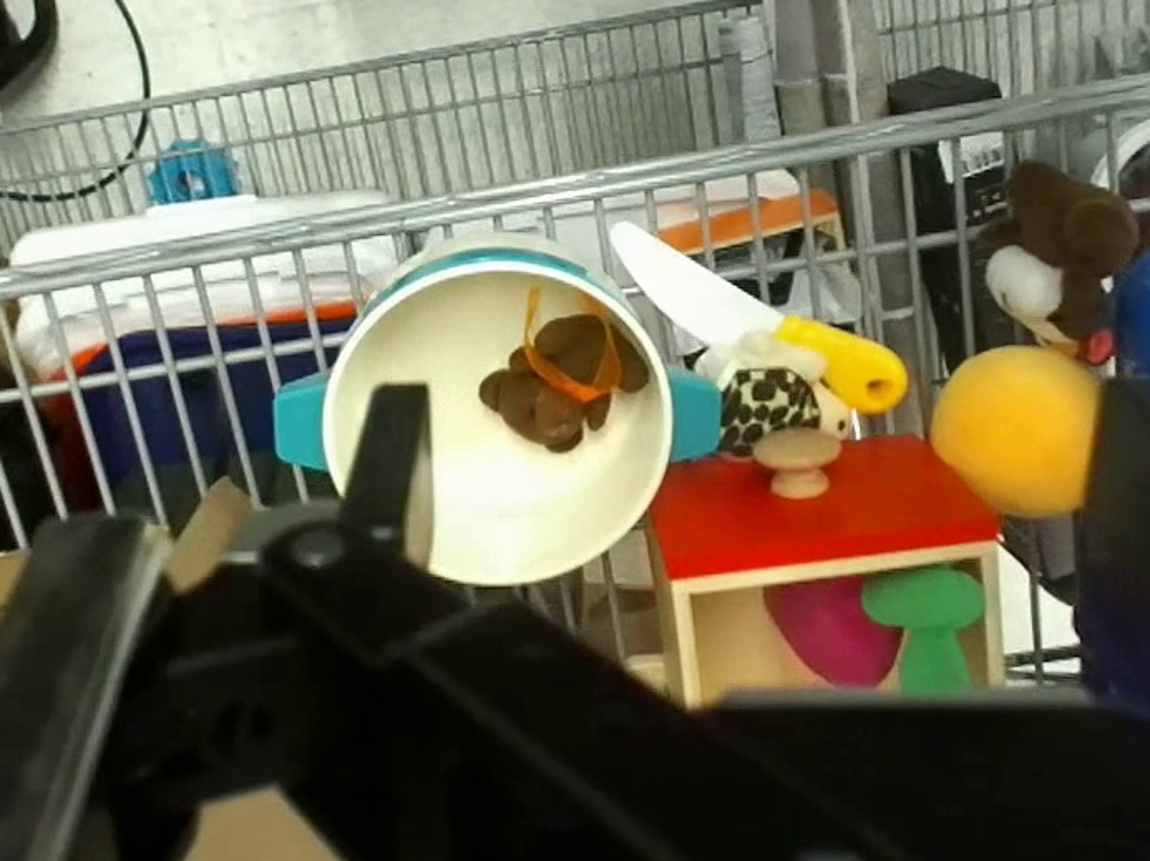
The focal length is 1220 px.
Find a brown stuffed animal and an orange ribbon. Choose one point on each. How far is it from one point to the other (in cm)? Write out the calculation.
Brown stuffed animal: at (1062, 243), depth ~ 44.4 cm
Orange ribbon: at (584, 392), depth ~ 45.8 cm
Offset across the image ~ 18.3 cm
Depth offset = 45.8 - 44.4 = 1.4 cm
Total distance = sqrt(offset across the image**2 + depth offset**2) = sqrt(18.3**2 + 1.4**2) = 18.4 cm
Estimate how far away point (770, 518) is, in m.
0.437
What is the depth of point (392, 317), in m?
0.437
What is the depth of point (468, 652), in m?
0.092
